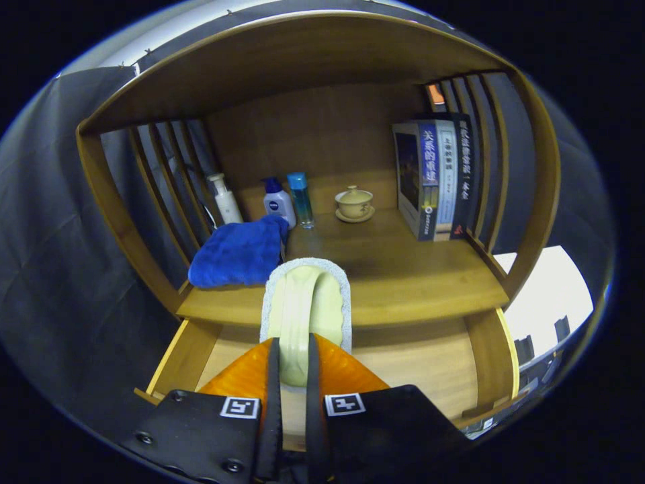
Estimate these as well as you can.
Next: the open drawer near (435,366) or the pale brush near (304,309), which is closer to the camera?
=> The pale brush.
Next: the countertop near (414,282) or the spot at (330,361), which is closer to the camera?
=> The spot at (330,361).
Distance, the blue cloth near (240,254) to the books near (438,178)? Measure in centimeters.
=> Around 36.7 centimeters.
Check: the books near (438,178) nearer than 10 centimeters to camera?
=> no
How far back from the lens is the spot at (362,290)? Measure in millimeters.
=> Approximately 311 millimeters.
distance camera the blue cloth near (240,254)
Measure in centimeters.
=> About 34.5 centimeters from the camera.
